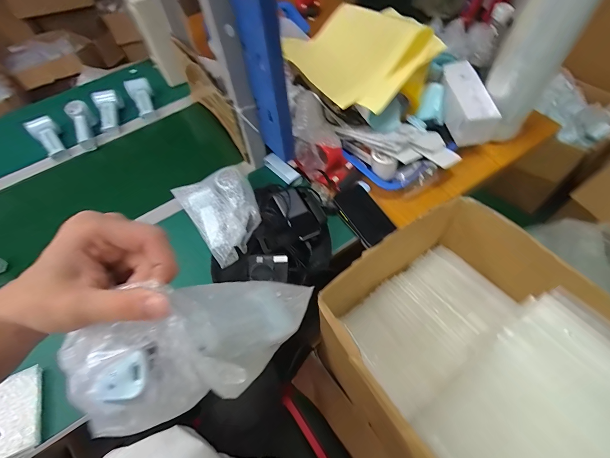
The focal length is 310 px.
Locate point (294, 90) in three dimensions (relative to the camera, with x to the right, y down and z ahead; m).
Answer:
(-0.024, -0.313, 0.709)

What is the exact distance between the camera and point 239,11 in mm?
480

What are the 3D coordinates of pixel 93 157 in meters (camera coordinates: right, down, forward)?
(-0.581, -0.196, 0.857)

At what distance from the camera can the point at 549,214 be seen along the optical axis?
1374 millimetres

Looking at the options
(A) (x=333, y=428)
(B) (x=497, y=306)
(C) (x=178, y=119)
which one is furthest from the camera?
(C) (x=178, y=119)

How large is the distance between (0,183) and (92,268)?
2.909ft

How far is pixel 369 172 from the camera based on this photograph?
27.87 inches

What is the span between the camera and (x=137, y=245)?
19.8 centimetres

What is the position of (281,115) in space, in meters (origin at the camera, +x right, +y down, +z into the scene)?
(-0.046, -0.221, 0.608)

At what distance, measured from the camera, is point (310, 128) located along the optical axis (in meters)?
0.706

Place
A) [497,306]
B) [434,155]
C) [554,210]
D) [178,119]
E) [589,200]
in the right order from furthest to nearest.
[554,210] > [589,200] > [178,119] > [434,155] > [497,306]

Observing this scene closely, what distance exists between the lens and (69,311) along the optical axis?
0.619 ft

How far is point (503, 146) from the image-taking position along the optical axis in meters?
0.735

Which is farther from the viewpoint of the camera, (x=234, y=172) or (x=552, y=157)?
(x=552, y=157)

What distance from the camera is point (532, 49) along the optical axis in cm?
59.5

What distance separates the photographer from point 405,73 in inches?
25.66

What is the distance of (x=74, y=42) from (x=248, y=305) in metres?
2.602

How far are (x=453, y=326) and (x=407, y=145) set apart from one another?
385mm

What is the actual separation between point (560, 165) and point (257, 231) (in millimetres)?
1336

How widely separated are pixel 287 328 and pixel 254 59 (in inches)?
17.27

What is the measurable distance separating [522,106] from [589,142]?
83.5 cm

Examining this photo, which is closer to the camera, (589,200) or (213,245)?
(213,245)

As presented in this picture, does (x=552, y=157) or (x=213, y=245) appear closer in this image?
(x=213, y=245)
